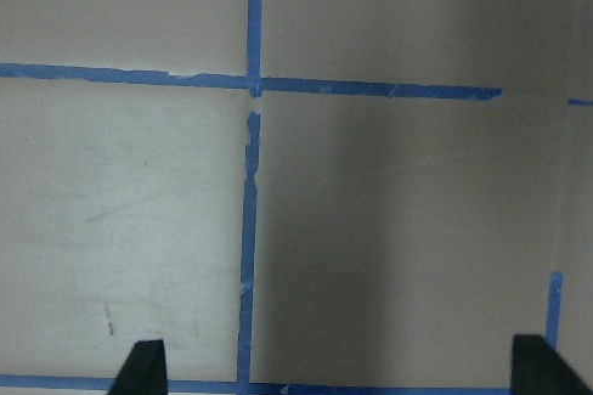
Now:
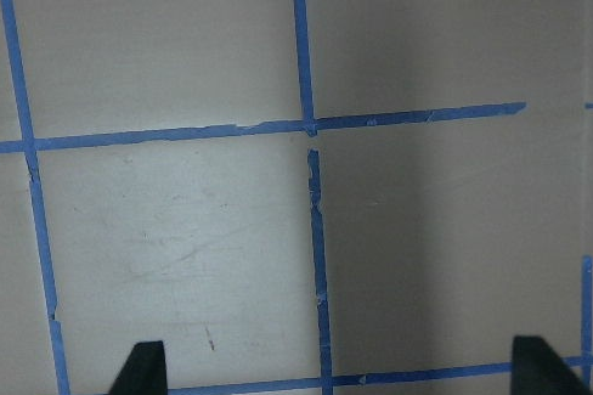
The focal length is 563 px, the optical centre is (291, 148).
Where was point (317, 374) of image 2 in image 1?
[232, 378]
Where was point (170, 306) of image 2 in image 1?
[67, 277]
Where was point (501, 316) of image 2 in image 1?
[449, 333]
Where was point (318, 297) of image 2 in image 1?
[243, 285]
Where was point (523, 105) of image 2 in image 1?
[498, 91]
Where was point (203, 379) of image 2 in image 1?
[95, 369]
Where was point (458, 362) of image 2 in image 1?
[395, 382]
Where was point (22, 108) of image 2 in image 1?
out of view
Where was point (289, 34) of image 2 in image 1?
out of view
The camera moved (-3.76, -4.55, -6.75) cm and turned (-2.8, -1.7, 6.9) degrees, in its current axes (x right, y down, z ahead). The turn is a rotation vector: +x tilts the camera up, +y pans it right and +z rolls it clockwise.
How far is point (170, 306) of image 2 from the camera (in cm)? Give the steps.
Same point in image 1: (67, 277)
Lens distortion: small
With the camera's turn undone = (67, 277) rotated by (2.8, 1.7, -6.9) degrees = (103, 271)
Disparity in x = 103 − 170 = -67 px
Pixels from centre = 103 − 291 = -188 px
Depth = (focal length × move right − pixels from centre × move ahead) ÷ disparity = (563 × (-3.76) − (-188) × (-6.75)) ÷ (-67) = (-2116.88 − 1269) ÷ (-67) = -3385.88 ÷ (-67) = 50.5 cm
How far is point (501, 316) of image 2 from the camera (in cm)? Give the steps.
Same point in image 1: (449, 333)
Lens distortion: small
With the camera's turn undone = (449, 333) rotated by (2.8, 1.7, -6.9) degrees = (484, 284)
Disparity in y = 284 − 316 = -32 px
Pixels from centre = 284 − 148 = 136 px
Depth = (focal length × move down − pixels from centre × move ahead) ÷ disparity = (563 × (-4.55) − 136 × (-6.75)) ÷ (-32) = (-2561.65 − (-918)) ÷ (-32) = -1643.65 ÷ (-32) = 51.4 cm
